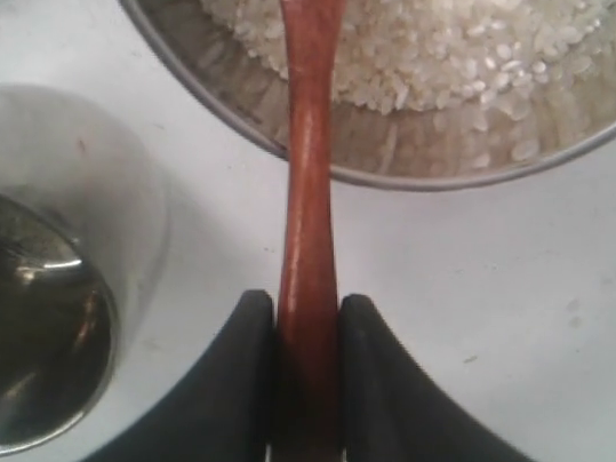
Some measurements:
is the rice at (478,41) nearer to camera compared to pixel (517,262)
Yes.
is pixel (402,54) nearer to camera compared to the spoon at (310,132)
No.
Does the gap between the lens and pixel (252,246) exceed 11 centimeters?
Yes.
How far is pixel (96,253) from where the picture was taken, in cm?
10.3 centimeters.
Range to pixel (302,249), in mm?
101 millimeters.
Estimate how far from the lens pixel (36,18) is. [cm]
15.1 centimeters.
